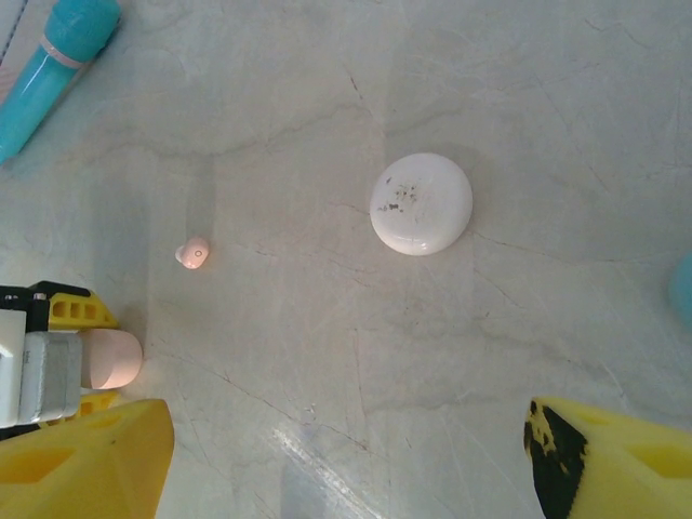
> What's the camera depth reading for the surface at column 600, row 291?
roughly 17.2 cm
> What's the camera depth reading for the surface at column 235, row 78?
roughly 30.3 cm
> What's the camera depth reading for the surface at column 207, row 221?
roughly 29.1 cm
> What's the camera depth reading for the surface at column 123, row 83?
roughly 37.6 cm
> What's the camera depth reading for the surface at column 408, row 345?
roughly 20.7 cm
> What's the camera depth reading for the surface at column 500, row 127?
roughly 20.4 cm
